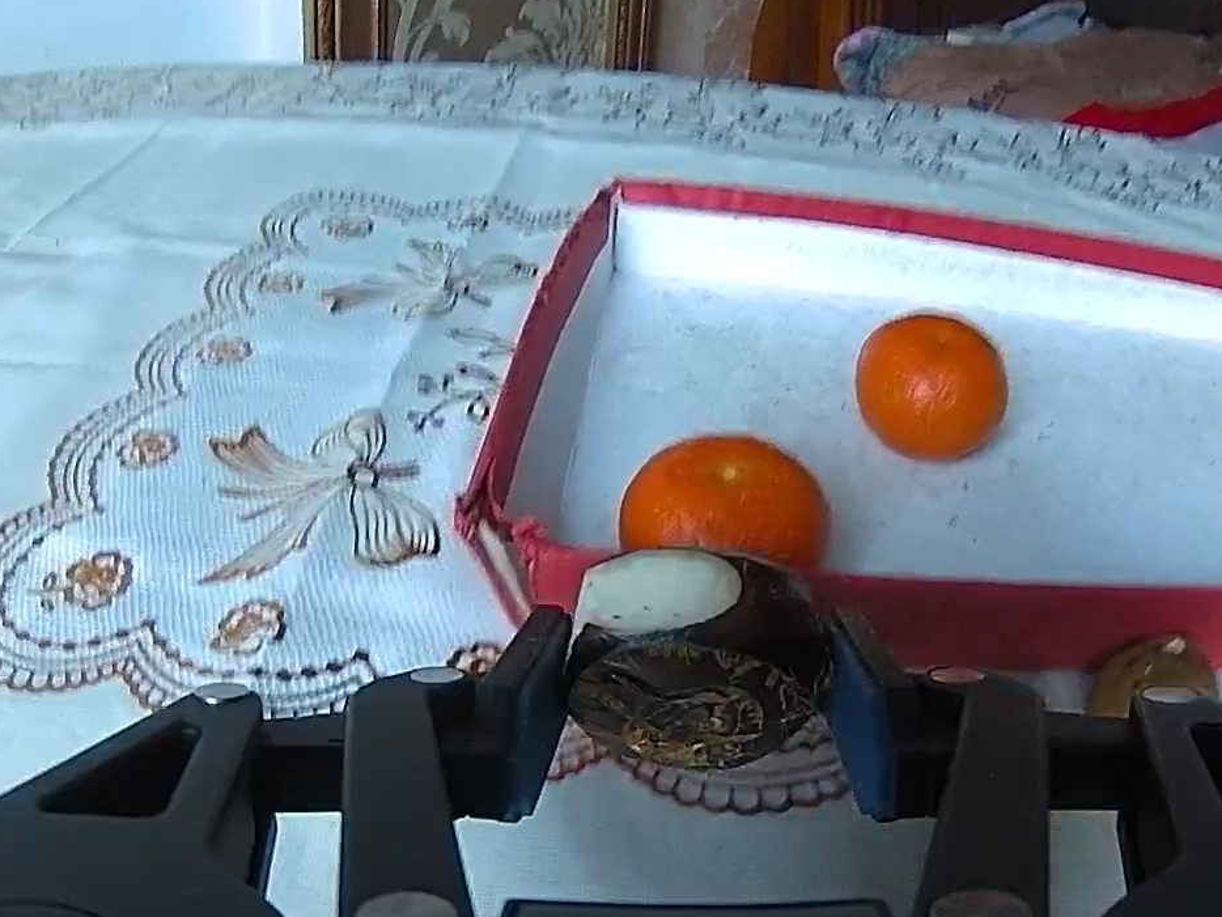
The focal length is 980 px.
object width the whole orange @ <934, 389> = 4 centimetres
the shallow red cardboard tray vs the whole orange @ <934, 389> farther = The shallow red cardboard tray
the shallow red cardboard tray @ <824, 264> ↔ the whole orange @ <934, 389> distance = 11 centimetres
